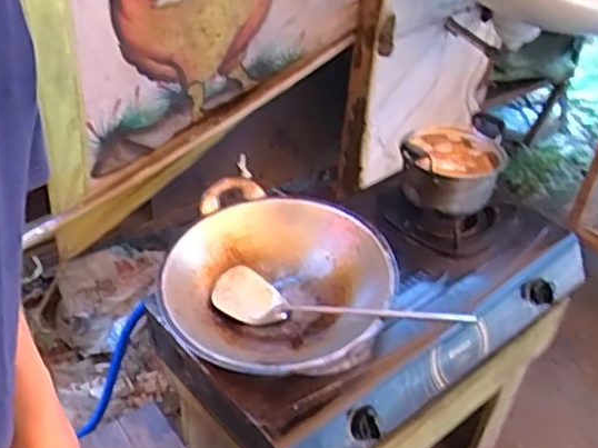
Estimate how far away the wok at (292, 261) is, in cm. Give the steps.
Edges: (158, 278), (398, 278)
Real span ≈ 34.7 cm
Span in the image = 398 - 158 = 240 px
Focal length ≈ 660 px
Distance from the camera = focal length * real span / span in the image = 660 * 34.7 / 240 = 95.4 cm
